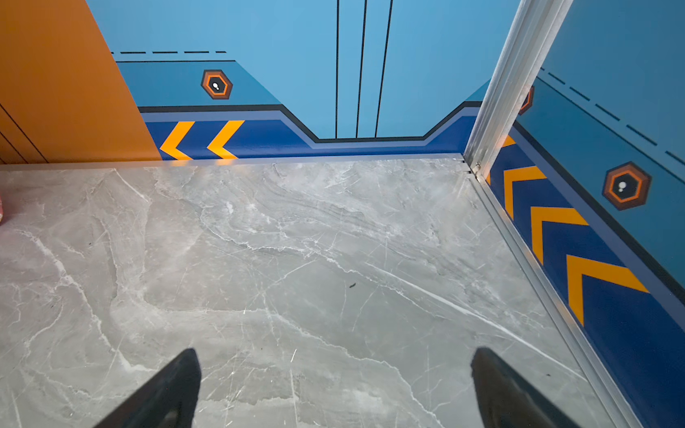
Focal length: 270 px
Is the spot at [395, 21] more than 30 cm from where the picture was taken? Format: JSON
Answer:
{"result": true}
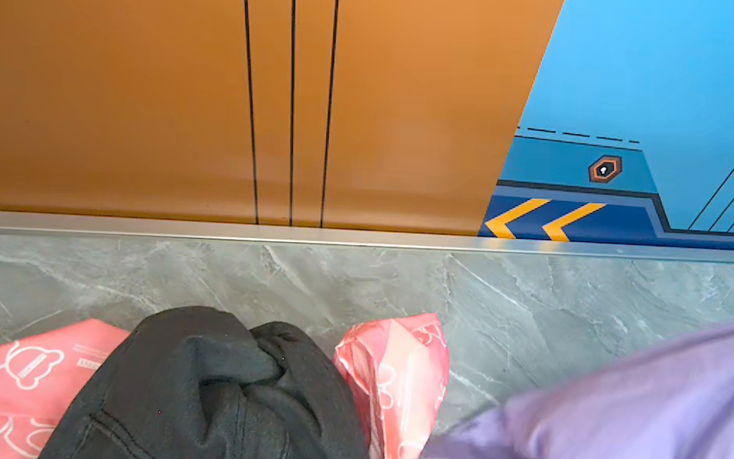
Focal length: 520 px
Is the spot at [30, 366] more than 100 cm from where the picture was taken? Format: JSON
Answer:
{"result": false}
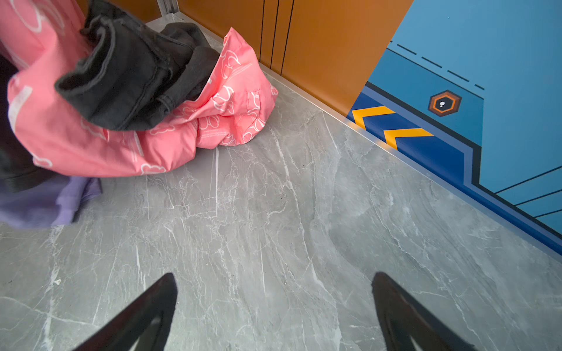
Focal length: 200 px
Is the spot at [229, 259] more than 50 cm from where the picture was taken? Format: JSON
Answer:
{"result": false}
